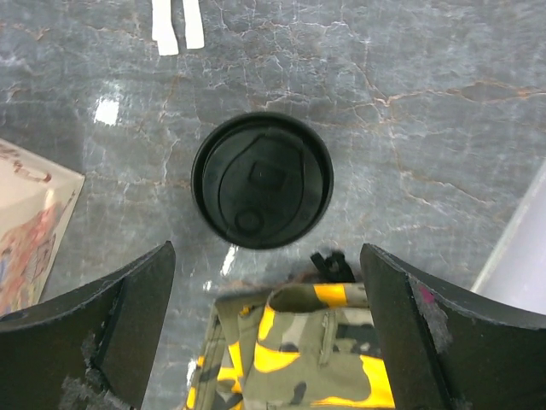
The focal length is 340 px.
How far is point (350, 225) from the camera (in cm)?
31.9
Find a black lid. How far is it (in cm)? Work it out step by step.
Location: (262, 174)
Opposite edges: (200, 211), (325, 148)
Apparent size = sqrt((325 - 200)^2 + (211 - 148)^2) = 140 px
Physical size ≈ 8.4 cm
Depth = focal length * physical size / apparent size = 340 * 8.4 / 140 = 20.4 cm
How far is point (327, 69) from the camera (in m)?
0.282
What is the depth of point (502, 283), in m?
0.343
